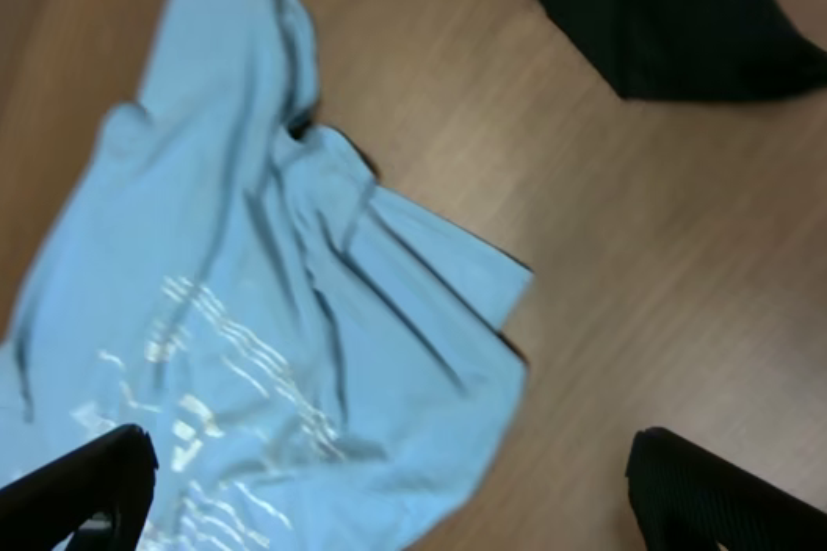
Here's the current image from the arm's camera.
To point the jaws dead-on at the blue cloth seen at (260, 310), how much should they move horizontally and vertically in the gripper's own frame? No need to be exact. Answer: Move the gripper 11 cm to the left and 14 cm down.
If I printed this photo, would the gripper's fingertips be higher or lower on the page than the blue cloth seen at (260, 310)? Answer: The gripper's fingertips are lower in the photo.
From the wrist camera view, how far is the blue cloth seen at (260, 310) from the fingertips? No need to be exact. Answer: My estimate: 35 cm.
